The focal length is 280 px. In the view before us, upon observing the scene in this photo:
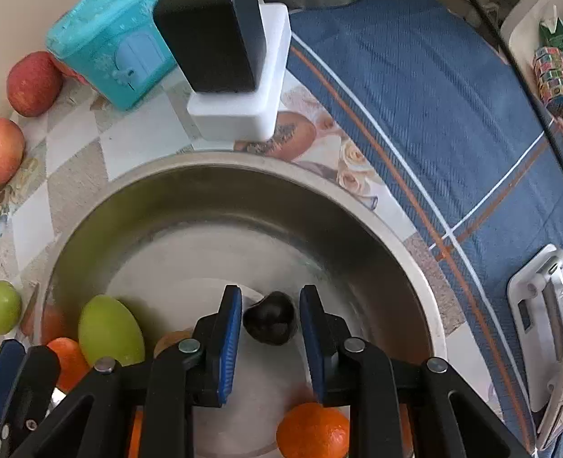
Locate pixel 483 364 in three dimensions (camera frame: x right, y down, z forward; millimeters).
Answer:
(122, 81, 119)

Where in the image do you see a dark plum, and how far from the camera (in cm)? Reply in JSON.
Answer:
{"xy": [270, 318], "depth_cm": 12.7}

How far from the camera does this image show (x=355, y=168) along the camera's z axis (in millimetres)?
154

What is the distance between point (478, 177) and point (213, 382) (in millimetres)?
183

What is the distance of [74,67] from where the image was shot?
122 mm

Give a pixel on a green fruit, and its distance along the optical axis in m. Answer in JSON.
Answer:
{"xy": [111, 332], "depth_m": 0.115}

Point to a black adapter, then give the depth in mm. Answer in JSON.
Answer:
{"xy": [233, 61], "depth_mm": 113}

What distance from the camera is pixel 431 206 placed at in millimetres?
145

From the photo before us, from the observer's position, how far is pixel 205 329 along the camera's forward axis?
91 millimetres

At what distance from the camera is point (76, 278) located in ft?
0.445

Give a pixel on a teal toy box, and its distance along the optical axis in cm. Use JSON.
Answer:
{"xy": [111, 39], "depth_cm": 12.0}

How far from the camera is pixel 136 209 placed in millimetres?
139

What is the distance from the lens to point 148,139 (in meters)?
0.173

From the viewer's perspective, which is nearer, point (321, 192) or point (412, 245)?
point (321, 192)

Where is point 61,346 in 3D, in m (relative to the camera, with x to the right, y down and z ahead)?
(-0.124, 0.068, 0.110)

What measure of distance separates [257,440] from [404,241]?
0.456 ft

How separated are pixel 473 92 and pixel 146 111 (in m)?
0.256

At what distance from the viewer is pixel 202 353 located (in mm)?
77

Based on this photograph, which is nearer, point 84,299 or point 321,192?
point 321,192

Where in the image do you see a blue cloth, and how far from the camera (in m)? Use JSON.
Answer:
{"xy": [450, 115], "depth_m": 0.156}

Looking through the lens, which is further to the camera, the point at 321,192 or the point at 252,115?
the point at 252,115

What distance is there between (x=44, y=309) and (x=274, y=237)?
152 millimetres

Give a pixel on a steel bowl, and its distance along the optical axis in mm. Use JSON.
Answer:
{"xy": [188, 183], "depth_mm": 135}
